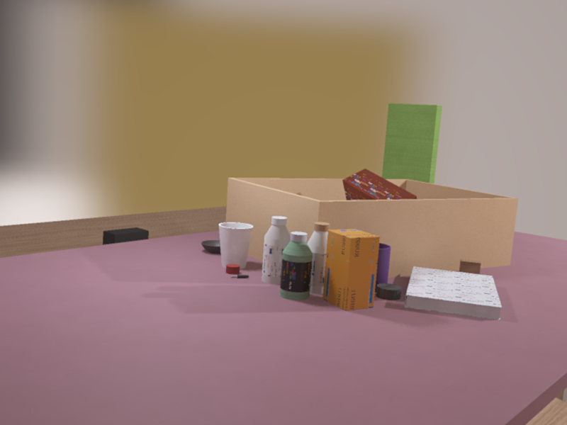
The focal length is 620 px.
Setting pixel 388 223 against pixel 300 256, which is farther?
pixel 388 223

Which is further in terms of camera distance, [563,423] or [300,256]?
[563,423]

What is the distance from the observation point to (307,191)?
1.682 m

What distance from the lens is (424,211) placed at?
138.1 centimetres

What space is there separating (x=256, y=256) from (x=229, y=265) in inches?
6.00

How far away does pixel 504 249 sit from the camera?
1.546m

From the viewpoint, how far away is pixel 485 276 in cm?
132.4

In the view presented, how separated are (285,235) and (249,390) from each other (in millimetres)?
511

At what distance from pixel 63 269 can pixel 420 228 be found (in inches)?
29.90

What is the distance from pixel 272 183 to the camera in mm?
1620

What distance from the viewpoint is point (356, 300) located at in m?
1.105

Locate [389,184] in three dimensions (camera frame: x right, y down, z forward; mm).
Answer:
(263, -69, 1549)

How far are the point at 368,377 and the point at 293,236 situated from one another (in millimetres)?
380

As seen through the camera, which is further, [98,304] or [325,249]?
[325,249]

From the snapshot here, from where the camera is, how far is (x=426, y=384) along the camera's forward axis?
804mm

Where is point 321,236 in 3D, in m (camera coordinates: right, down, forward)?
(0.072, 0.046, 1.182)

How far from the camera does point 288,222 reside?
1326mm
